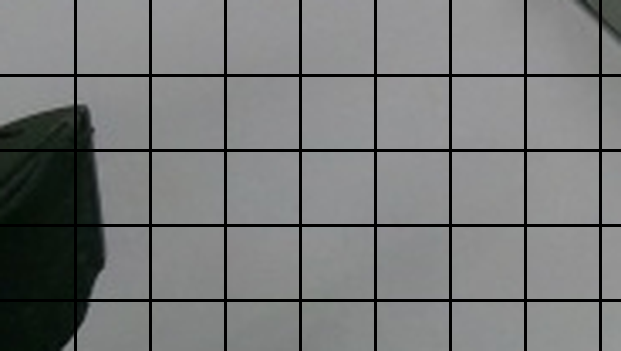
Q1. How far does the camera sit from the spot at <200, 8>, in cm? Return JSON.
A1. {"value_cm": 21}

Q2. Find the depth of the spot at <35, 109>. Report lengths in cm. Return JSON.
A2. {"value_cm": 18}

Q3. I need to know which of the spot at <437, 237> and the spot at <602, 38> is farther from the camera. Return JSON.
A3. {"value": "spot at <602, 38>"}

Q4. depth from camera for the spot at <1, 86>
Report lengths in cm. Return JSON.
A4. {"value_cm": 19}

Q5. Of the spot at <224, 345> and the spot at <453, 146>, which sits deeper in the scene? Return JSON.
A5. {"value": "spot at <453, 146>"}

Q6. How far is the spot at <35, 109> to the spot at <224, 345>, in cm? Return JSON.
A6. {"value_cm": 8}

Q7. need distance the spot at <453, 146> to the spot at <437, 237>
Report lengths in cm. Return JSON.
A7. {"value_cm": 3}

